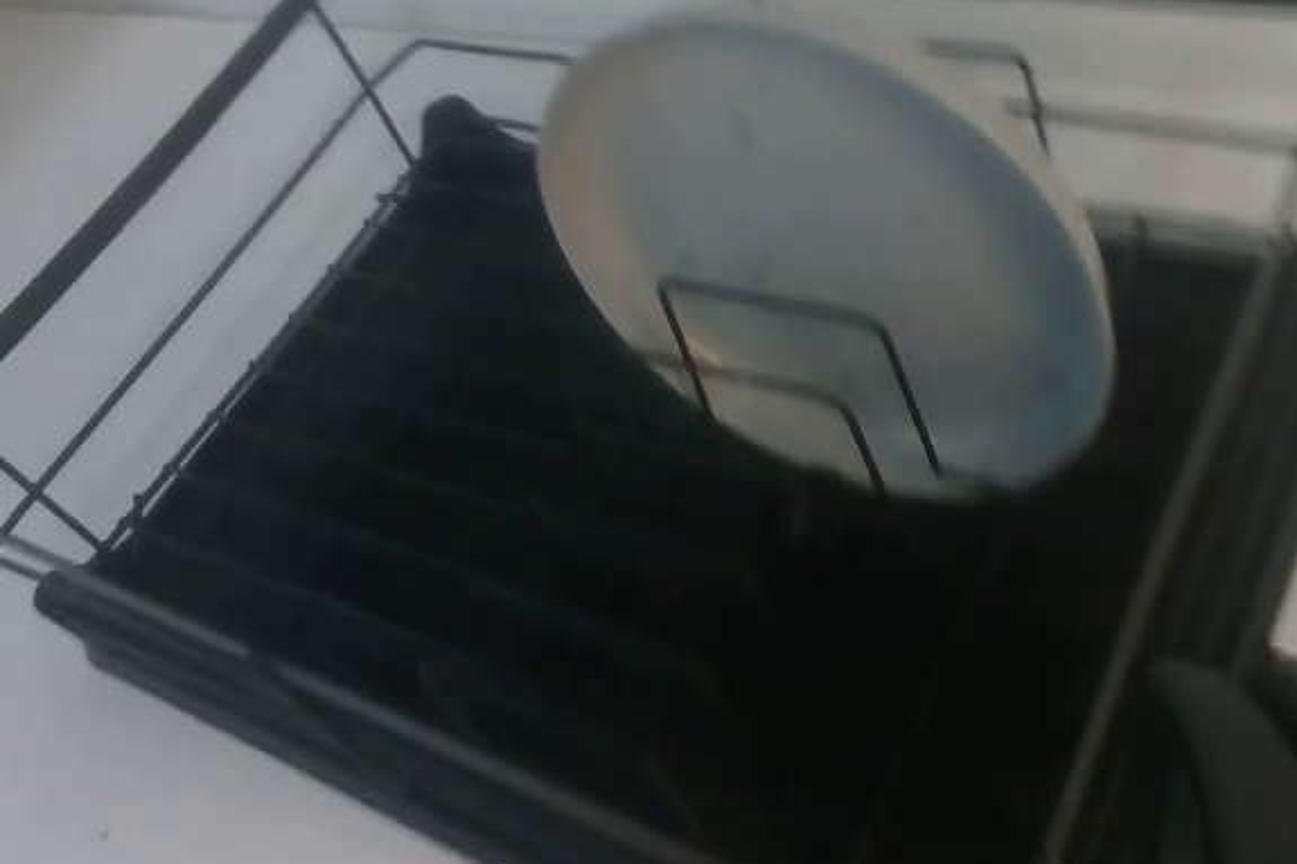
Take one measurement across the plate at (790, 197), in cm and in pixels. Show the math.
True span ≈ 18.1 cm
Opposite edges: (613, 39), (1066, 460)
Span in the image = √((1066 − 613)² + (460 − 39)²) = 618 px
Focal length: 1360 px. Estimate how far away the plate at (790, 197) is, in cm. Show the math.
Distance = focal length × true span ÷ span in the image = 1360 × 18.1 ÷ 618 = 39.8 cm
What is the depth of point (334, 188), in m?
0.692
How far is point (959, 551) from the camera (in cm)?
45.6
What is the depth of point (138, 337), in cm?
66.7
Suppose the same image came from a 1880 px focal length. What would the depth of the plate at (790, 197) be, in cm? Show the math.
Distance = focal length × true span ÷ span in the image = 1880 × 18.1 ÷ 618 = 55.1 cm
